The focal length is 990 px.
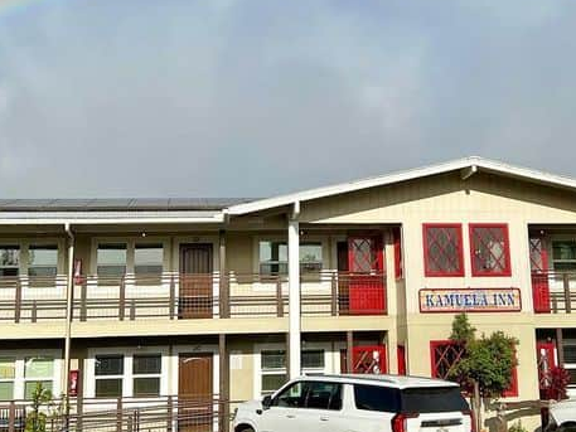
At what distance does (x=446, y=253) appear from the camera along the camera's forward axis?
1020 inches

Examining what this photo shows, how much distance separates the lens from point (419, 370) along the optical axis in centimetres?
2449

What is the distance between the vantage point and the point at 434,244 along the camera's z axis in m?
25.9

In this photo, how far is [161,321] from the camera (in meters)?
25.7

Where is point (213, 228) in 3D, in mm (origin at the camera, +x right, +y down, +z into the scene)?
(-2002, 330, 27073)

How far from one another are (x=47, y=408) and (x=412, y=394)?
1292cm

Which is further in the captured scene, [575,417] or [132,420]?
[132,420]

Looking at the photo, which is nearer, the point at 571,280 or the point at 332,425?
the point at 332,425

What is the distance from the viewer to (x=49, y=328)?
25135 millimetres

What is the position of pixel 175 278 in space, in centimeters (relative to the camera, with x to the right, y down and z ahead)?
(-302, 169, 2720)

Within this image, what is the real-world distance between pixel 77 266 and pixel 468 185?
1077 cm

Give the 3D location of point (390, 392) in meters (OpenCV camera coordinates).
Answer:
(1.69, 2.90, 16.67)

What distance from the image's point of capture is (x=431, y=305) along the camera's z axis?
25171 mm

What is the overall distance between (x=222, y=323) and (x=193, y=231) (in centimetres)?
296

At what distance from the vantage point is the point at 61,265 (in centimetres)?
2742

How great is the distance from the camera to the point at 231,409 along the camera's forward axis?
1050 inches

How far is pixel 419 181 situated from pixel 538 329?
550cm

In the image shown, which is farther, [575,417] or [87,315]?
[87,315]

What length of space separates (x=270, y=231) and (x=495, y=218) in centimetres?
621

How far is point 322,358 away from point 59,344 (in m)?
7.17
